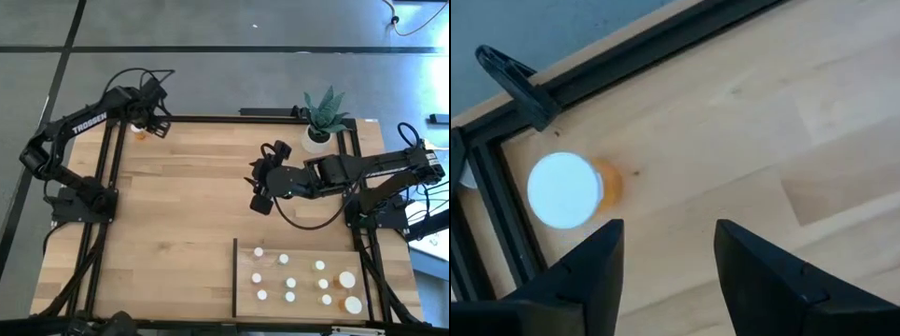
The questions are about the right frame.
Q1. Would you say the dark frame rail @ (497, 216) is less than 0.1 m from the gripper's fingertips?
A1. no

